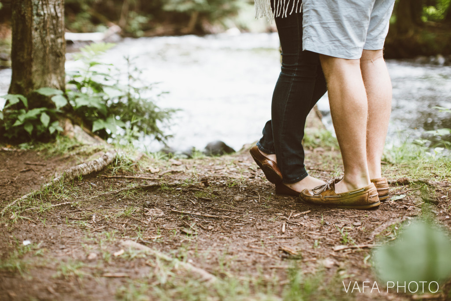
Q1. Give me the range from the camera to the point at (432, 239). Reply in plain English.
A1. The camera is 0.98 m from the point at (432, 239).

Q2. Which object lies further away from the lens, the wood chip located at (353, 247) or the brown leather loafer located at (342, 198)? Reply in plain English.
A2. The brown leather loafer is deeper.

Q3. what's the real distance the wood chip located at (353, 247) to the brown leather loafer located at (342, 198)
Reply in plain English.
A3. 0.30 m

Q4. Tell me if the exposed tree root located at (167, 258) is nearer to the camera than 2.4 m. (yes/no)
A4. Yes.

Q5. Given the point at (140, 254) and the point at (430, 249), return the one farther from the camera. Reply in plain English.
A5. I think the point at (140, 254).

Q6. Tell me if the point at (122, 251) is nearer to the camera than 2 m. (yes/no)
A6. Yes.

